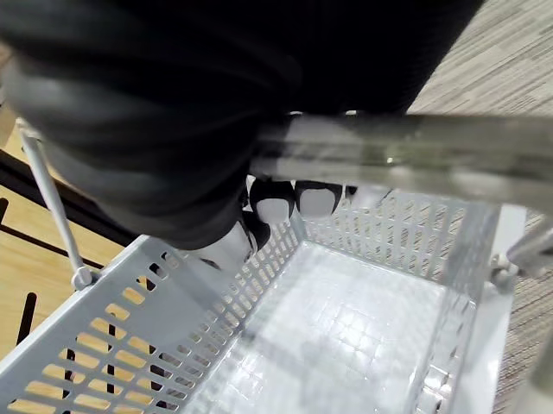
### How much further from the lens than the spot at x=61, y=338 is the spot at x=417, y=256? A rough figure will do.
About 103 millimetres.

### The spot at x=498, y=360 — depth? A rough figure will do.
About 118 millimetres.

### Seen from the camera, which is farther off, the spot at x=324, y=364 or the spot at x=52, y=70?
The spot at x=324, y=364.

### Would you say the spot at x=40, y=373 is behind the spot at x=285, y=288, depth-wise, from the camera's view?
No.

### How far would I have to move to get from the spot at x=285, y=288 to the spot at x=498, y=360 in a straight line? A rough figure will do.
About 260 millimetres.

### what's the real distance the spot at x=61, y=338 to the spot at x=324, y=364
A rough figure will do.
About 248 millimetres.

